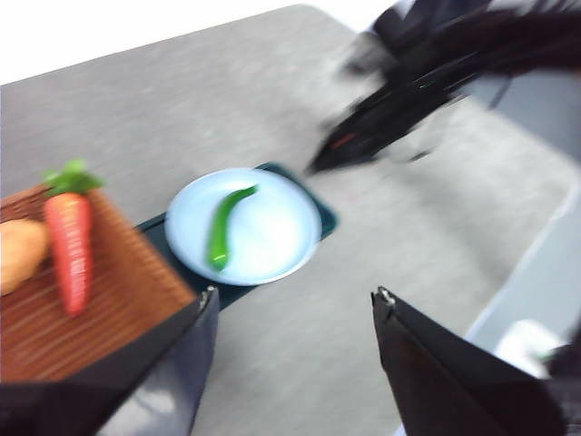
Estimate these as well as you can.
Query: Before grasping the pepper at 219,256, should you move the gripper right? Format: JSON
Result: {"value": false}
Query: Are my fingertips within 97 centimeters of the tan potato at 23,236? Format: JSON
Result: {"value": true}
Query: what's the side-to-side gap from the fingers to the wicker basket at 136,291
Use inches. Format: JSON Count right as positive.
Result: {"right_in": -7.3}
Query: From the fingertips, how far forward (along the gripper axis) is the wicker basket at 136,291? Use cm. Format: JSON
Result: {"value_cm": 30.3}
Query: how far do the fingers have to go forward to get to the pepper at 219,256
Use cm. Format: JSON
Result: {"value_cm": 35.5}
